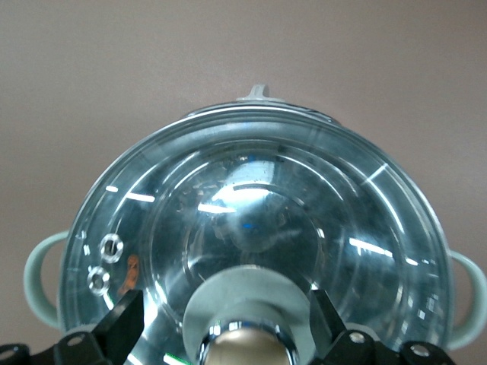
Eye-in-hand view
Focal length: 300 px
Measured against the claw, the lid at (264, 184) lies right.
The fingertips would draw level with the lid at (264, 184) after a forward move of 5.0 centimeters.
